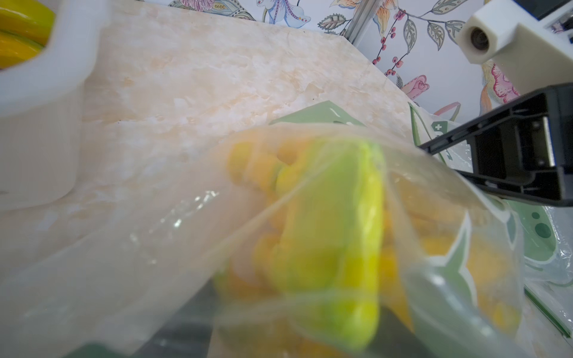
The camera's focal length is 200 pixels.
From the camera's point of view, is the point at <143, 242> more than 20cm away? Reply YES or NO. NO
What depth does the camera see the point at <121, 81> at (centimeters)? approximately 20.7cm
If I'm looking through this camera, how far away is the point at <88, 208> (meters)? approximately 0.137m
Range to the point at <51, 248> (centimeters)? approximately 12.0cm
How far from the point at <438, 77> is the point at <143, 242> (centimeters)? approximately 65.8cm
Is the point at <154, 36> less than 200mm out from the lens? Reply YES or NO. NO
